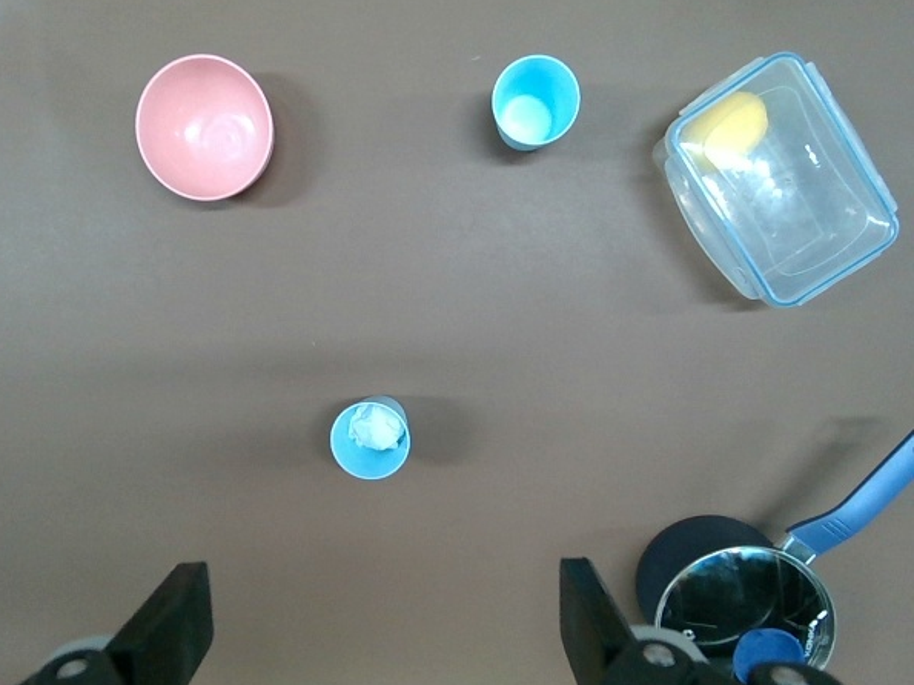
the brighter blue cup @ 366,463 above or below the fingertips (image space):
above
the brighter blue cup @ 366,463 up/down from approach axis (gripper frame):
down: 0.10 m
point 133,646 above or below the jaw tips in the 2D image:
below
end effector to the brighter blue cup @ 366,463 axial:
0.43 m
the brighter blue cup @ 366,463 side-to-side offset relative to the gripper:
left: 0.05 m
